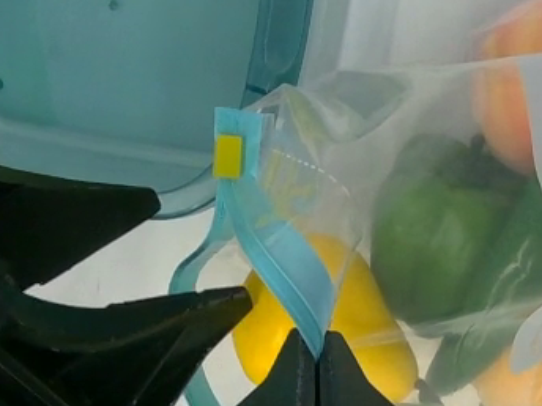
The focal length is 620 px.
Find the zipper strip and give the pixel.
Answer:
[279, 266]

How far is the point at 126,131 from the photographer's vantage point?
0.454m

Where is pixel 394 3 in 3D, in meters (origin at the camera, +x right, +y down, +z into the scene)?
(0.069, -0.110, 0.350)

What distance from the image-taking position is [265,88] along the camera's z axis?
0.300m

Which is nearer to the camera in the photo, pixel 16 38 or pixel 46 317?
pixel 46 317

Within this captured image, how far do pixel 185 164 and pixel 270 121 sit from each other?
0.224 meters

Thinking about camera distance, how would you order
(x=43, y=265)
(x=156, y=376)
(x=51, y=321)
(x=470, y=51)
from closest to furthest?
(x=51, y=321)
(x=156, y=376)
(x=43, y=265)
(x=470, y=51)

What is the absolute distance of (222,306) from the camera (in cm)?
22.6

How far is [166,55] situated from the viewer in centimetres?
43.2

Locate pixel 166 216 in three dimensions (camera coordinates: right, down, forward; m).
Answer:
(-0.056, 0.008, 0.341)

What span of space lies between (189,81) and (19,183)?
0.196 meters

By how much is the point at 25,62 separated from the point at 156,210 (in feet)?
0.868

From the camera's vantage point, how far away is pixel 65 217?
0.267m

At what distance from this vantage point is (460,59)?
33.2 cm

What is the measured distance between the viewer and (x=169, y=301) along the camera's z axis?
0.217 meters

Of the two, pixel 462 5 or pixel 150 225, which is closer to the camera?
pixel 462 5

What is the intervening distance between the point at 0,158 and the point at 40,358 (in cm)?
37.3

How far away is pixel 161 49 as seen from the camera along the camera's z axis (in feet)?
1.420
